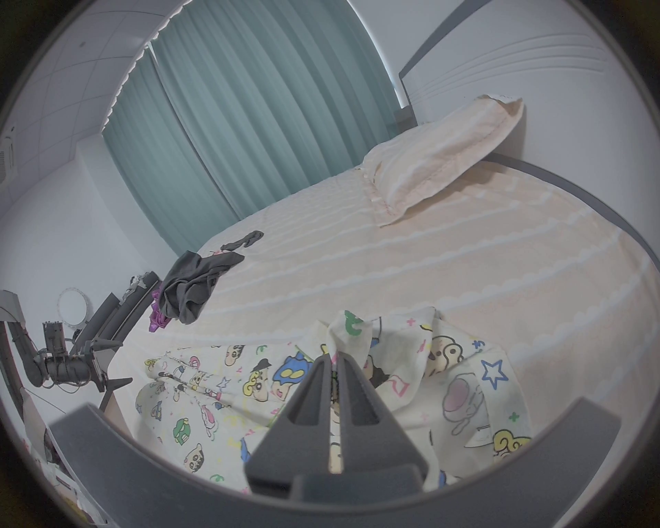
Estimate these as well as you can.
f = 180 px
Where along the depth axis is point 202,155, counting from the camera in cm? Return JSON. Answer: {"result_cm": 131.5}
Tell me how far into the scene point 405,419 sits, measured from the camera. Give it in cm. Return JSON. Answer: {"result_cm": 10.5}
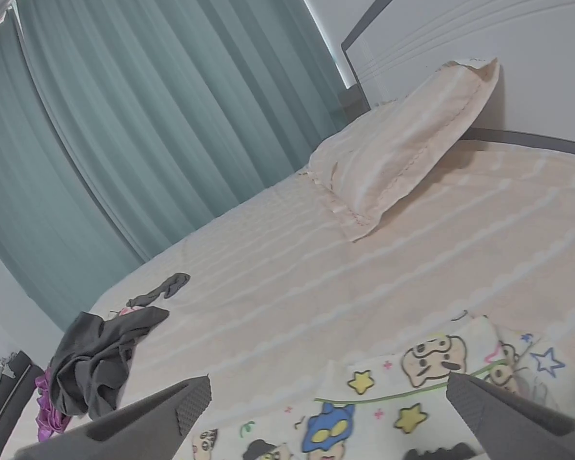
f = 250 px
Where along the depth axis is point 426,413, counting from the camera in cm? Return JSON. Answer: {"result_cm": 12.4}
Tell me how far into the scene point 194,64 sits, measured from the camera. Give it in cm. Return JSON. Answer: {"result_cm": 130.7}
